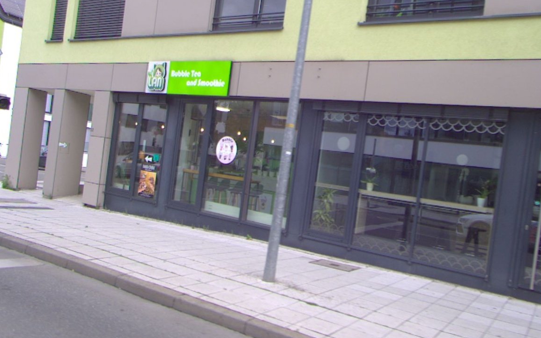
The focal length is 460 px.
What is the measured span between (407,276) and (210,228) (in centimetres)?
484

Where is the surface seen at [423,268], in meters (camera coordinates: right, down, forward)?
(2.71, 1.68, 8.01)

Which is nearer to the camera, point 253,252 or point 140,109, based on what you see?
point 253,252

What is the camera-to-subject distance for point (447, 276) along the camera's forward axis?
779 cm

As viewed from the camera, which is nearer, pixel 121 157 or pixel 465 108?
pixel 465 108

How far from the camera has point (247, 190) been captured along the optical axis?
10.4 metres

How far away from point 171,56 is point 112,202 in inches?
169

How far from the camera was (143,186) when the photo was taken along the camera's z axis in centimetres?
1227

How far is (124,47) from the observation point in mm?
12740

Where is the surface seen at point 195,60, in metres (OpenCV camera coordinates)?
(-1.77, -2.49, 11.19)

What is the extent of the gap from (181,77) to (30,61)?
6928 mm

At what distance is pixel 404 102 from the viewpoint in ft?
27.0

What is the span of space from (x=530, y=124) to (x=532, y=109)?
0.23 metres

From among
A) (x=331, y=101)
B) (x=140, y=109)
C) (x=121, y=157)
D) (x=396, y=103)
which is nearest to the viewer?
(x=396, y=103)

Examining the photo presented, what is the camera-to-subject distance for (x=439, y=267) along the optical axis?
7.84 meters

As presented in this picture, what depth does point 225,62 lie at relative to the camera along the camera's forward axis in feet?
34.6

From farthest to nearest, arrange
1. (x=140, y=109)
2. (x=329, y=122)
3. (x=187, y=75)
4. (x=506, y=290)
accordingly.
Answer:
1. (x=140, y=109)
2. (x=187, y=75)
3. (x=329, y=122)
4. (x=506, y=290)

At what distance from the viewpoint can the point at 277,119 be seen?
14.2 meters

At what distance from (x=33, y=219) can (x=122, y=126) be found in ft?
15.3

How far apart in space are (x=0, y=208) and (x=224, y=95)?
5.77 meters

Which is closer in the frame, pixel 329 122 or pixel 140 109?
pixel 329 122

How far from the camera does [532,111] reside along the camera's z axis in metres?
7.21

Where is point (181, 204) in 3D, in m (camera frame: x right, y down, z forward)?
(-2.19, 0.84, 11.47)
